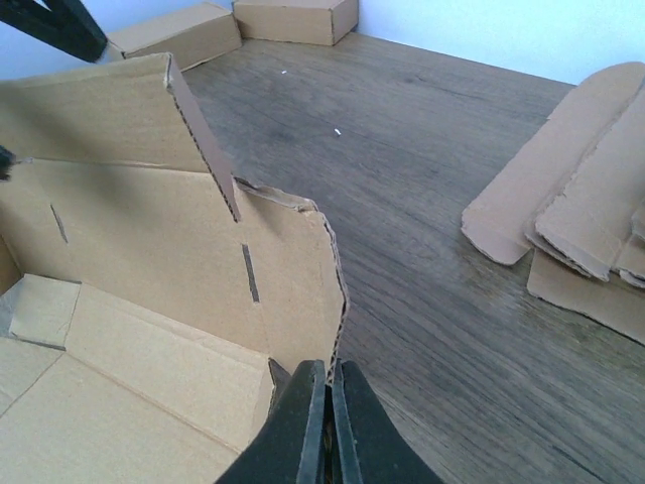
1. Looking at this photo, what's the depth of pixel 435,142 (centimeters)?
40.9
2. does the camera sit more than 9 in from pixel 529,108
Yes.
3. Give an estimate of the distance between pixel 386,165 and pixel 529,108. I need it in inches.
7.5
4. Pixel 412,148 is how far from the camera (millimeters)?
405
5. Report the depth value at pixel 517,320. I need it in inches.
10.3
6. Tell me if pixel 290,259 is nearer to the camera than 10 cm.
No.
